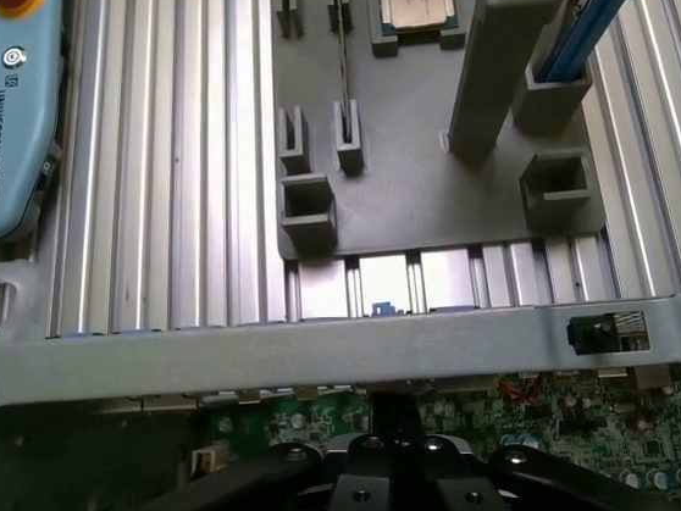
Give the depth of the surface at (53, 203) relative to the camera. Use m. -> Roughly 0.342 meters
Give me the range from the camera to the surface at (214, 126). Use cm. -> Roughly 34.4 centimeters
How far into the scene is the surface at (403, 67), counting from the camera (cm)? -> Roughly 33.1 centimeters
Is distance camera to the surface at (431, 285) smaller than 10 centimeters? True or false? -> False
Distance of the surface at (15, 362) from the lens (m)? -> Roughly 0.133 meters
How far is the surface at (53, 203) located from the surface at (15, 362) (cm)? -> Roughly 24.7 centimeters
